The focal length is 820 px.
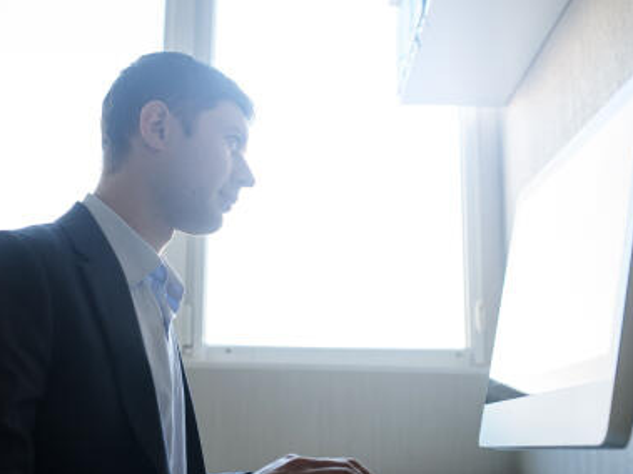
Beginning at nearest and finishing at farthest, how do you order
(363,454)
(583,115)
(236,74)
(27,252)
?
(27,252)
(583,115)
(363,454)
(236,74)

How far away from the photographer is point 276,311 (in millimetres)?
2203

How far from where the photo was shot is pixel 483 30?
1.88 meters

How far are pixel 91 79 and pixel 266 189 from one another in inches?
24.1

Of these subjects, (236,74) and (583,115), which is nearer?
(583,115)

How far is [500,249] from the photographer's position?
221 cm

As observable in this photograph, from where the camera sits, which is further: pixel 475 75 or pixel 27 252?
pixel 475 75

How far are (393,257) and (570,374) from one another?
53.0 inches

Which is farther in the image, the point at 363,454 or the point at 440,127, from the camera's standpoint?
the point at 440,127

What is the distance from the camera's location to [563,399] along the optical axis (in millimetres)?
918

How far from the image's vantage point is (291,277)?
224cm

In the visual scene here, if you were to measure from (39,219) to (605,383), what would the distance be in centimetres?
181

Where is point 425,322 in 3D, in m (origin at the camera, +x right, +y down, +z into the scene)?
(0.29, 0.23, 2.22)

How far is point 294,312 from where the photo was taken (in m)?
2.20

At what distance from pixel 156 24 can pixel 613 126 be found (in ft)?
5.63

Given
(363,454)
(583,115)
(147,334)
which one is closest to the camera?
(147,334)

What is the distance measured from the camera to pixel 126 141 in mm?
1331

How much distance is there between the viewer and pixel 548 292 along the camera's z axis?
3.68 feet

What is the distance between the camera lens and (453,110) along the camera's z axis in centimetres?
237

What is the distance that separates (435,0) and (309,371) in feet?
3.01

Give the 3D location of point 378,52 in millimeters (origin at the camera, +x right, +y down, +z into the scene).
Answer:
(179, -539, 2424)

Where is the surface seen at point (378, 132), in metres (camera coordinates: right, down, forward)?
(0.17, -0.30, 2.36)

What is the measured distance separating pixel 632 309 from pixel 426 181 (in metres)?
1.56
